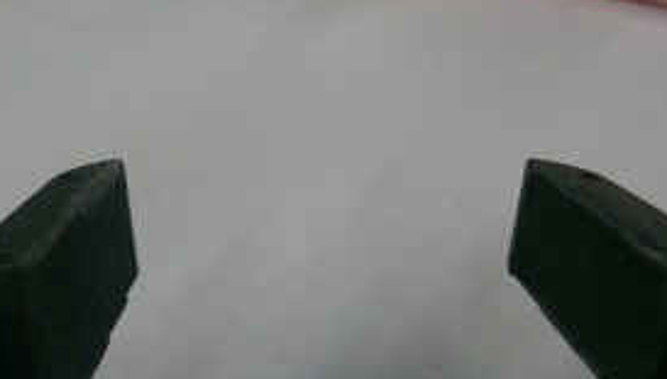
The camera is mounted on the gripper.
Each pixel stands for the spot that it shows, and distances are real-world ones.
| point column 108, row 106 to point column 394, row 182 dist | 12.5 centimetres. |
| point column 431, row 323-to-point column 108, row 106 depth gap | 8.2 centimetres. |
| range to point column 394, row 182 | 16.1 centimetres. |
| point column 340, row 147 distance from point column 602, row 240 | 10.0 centimetres. |
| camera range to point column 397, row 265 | 14.2 centimetres. |
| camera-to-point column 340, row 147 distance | 17.4 centimetres. |
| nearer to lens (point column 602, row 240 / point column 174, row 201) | Point column 602, row 240. |
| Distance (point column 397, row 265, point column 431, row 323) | 1.9 centimetres. |
